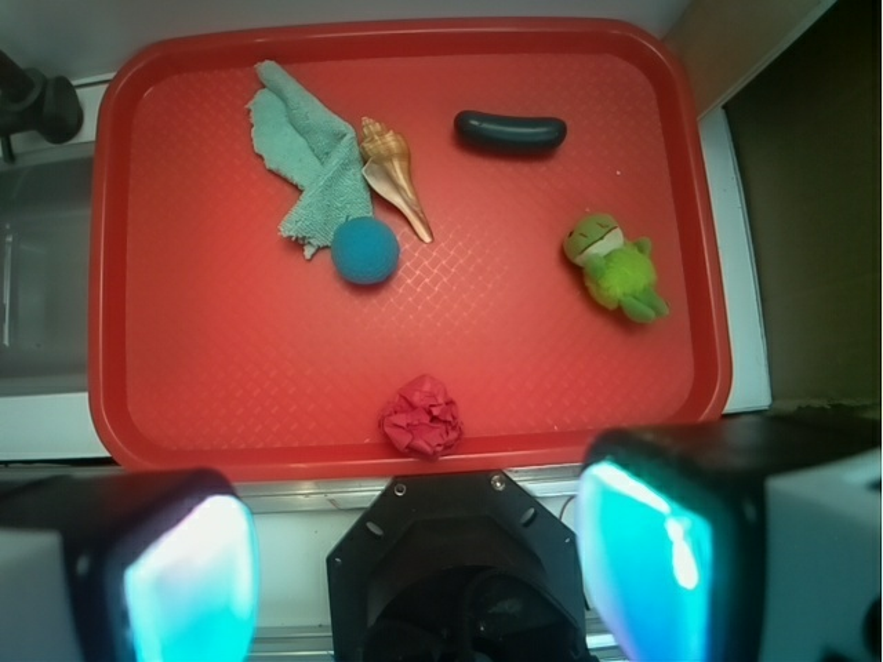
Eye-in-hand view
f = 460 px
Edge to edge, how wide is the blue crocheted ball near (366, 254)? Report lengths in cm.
Approximately 4.0 centimeters
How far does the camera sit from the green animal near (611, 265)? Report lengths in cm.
Approximately 26.8 centimeters
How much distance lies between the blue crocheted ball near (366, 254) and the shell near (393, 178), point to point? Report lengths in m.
Approximately 0.054 meters
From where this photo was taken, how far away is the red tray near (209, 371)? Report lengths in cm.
Approximately 28.4 centimeters
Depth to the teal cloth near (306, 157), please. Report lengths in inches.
Approximately 11.5 inches
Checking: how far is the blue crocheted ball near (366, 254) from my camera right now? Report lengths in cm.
Approximately 26.3 centimeters
